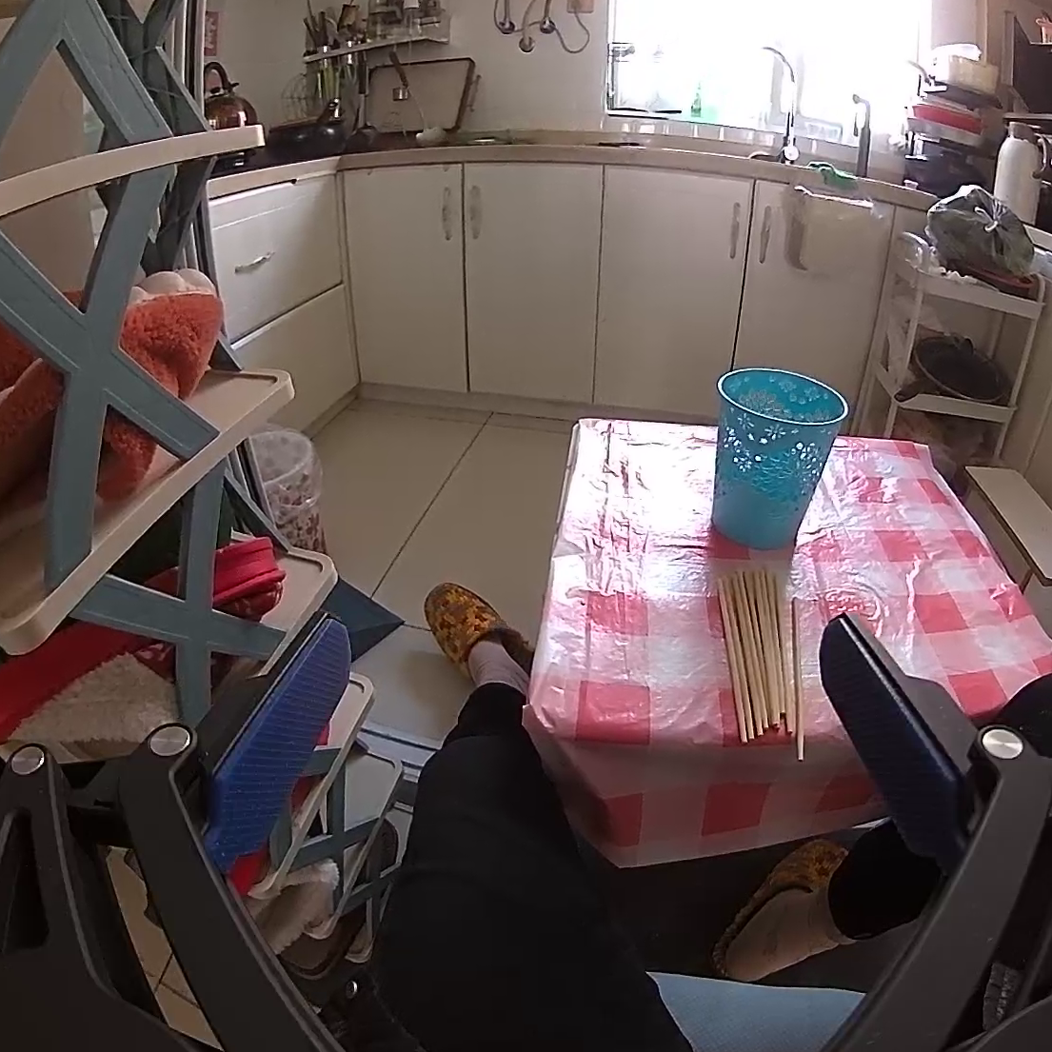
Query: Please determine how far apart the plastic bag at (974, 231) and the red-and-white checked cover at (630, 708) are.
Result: I get 47.4in.
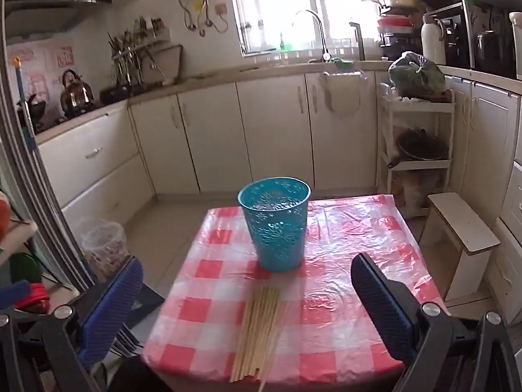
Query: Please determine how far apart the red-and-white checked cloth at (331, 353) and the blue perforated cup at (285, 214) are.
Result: I get 9.5in.
